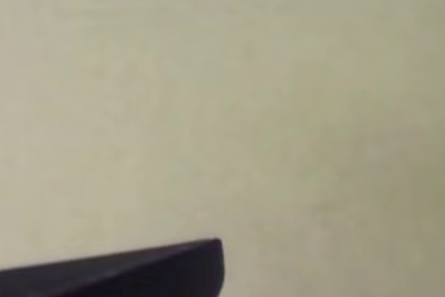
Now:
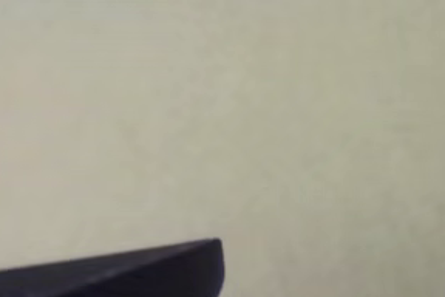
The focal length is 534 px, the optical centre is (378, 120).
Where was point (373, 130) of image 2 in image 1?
[287, 208]
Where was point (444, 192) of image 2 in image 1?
[367, 273]
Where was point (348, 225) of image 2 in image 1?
out of view
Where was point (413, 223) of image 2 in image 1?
out of view
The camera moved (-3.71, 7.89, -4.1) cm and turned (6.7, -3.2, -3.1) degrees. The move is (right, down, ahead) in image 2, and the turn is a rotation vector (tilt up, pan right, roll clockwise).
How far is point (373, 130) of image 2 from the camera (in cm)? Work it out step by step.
In image 1: (287, 208)
Lens distortion: small
With the camera's turn undone = (287, 208) rotated by (-6.7, 3.2, 3.1) degrees = (309, 268)
Disparity in y = 268 - 130 = 138 px
Pixels from centre = 268 - 120 = 148 px
Depth = (focal length * move down - pixels from centre * move ahead) / disparity = (534 * 7.89 - 148 * (-4.1)) / 138 = (4213.26 - (-606.8)) / 138 = 4820.06 / 138 = 34.9 cm
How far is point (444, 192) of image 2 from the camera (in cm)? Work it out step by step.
In image 1: (367, 273)
Lens distortion: too large to triangulate
Depth by eye ≈ 33.3 cm
